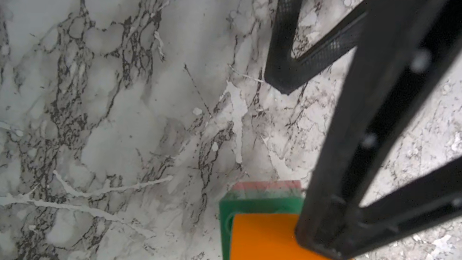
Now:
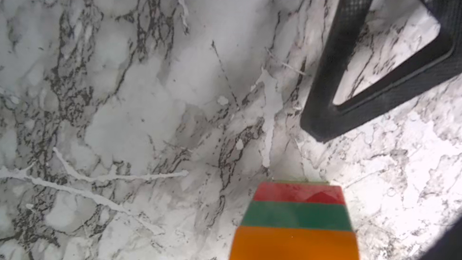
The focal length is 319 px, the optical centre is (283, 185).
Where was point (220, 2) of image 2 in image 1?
[187, 34]
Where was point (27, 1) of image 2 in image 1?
[30, 51]
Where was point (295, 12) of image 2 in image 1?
[249, 34]
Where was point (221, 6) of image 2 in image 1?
[188, 37]
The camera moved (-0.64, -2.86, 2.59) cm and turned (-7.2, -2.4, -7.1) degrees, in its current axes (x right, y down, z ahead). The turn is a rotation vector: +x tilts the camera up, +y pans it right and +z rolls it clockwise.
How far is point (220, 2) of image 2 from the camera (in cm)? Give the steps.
Match in image 1: (187, 34)
Lens distortion: small, but non-square pixels can throw off triangulation
Depth ≈ 13.2 cm
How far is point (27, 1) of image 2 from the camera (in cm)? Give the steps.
Match in image 1: (30, 51)
Lens distortion: small, but non-square pixels can throw off triangulation
Depth ≈ 13.3 cm
